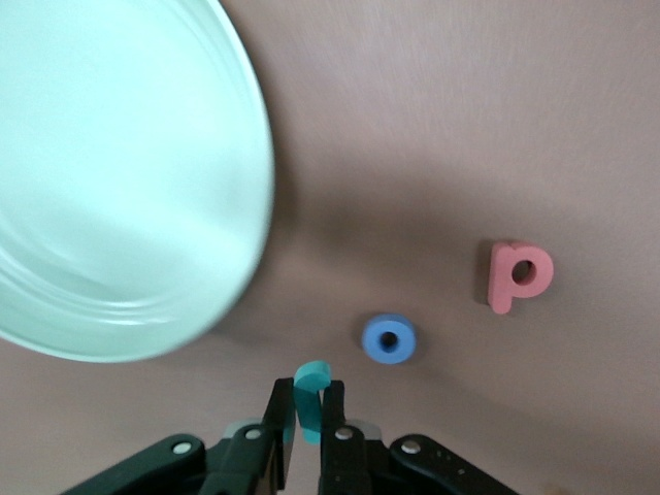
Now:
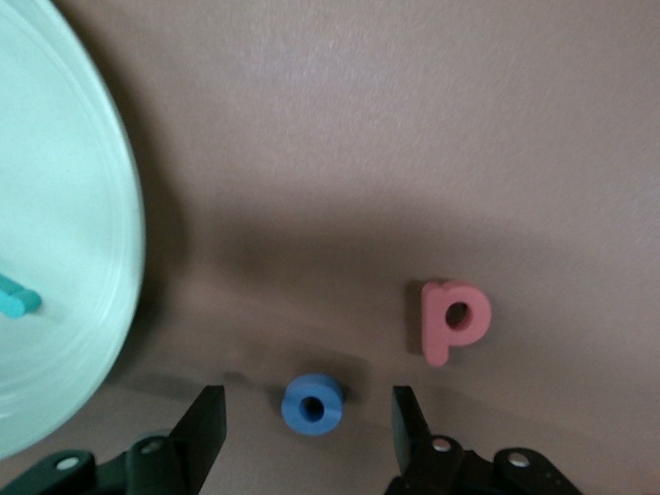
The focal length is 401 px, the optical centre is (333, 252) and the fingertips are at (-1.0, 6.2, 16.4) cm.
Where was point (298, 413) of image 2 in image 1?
[376, 344]
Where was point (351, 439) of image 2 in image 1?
[419, 372]
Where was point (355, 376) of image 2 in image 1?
[427, 319]
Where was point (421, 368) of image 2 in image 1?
[485, 315]
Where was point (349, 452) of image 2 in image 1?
[416, 382]
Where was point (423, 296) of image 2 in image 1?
[493, 253]
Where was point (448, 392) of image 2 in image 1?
[508, 337]
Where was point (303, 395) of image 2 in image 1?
[382, 330]
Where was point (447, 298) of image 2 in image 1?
[514, 256]
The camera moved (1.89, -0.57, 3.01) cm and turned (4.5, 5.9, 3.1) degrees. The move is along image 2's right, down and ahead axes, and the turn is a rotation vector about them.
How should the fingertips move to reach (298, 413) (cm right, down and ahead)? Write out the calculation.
In image 1: (376, 344)
Lens distortion: small
With the camera's turn undone = (376, 344) rotated by (-4.5, -5.9, -3.1) degrees = (341, 376)
Disparity in x = 341 - 298 = 43 px
Pixels from centre = 341 - 333 = 8 px
Depth = (focal length × move right - pixels from centre × move ahead) / disparity = (401 × 1.89 - 8 × 3.01) / 43 = (757.89 - 24.08) / 43 = 733.81 / 43 = 17.1 cm
Right of the camera = (x - centre x) × depth / focal length = (298 - 333) × 17.1 / 401 = -1.5 cm
Down from the camera = (y - centre y) × depth / focal length = (413 - 252) × 17.1 / 401 = 6.9 cm
From the fingertips = (right, down, depth) - fingertips = (-1.5, 6.9, 17.1) - (-1.0, 6.2, 16.4) = (-0.5, 0.7, 0.7) cm
Is that point where the fingertips would close? maybe
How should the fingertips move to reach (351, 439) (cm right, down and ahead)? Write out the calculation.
In image 1: (419, 372)
Lens distortion: small
With the camera's turn undone = (419, 372) rotated by (-4.5, -5.9, -3.1) degrees = (386, 401)
Disparity in y = 401 - 439 = -38 px
Pixels from centre = 401 - 252 = 149 px
Depth = (focal length × move down - pixels from centre × move ahead) / disparity = (401 × (-0.57) - 149 × 3.01) / (-38) = (-228.57 - 448.49) / (-38) = -677.06 / (-38) = 17.8 cm
Right of the camera = (x - centre x) × depth / focal length = (351 - 333) × 17.8 / 401 = 0.8 cm
Down from the camera = (y - centre y) × depth / focal length = (439 - 252) × 17.8 / 401 = 8.3 cm
From the fingertips = (right, down, depth) - fingertips = (0.8, 8.3, 17.8) - (-1.0, 6.2, 16.4) = (1.8, 2.1, 1.4) cm
Is that point where the fingertips would close? no
